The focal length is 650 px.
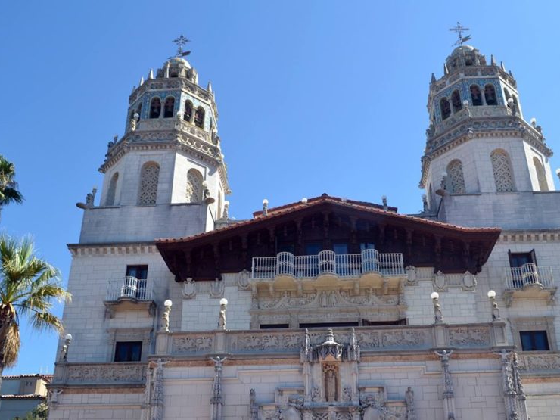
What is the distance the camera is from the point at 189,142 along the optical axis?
1307 inches

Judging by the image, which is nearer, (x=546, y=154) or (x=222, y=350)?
(x=222, y=350)

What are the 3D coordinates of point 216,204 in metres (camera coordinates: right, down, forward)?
(-3.31, -0.27, 33.85)

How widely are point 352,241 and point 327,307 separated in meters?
2.95

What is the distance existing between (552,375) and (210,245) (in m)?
14.0

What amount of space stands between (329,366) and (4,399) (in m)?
29.3

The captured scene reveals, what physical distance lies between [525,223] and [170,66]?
20956mm

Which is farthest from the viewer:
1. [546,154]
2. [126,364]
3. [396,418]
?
[546,154]

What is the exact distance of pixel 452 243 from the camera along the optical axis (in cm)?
2596

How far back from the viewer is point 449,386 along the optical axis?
67.8 ft

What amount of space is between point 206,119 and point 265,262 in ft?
40.1

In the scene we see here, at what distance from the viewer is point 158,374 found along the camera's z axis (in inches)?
854

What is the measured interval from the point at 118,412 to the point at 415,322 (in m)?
11.7

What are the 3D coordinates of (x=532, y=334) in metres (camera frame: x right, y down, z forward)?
(10.28, 5.06, 25.94)

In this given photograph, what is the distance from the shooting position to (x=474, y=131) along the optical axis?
3142cm

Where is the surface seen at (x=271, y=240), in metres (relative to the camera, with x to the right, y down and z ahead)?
(-0.35, 1.24, 26.47)

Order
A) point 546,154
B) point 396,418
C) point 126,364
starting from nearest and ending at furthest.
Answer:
point 396,418
point 126,364
point 546,154

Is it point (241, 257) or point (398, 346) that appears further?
point (241, 257)

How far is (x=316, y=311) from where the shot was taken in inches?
1005

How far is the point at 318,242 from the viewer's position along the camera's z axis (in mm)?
26752

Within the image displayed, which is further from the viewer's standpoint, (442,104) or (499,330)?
(442,104)

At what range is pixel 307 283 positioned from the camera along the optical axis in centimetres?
2545

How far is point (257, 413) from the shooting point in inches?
822
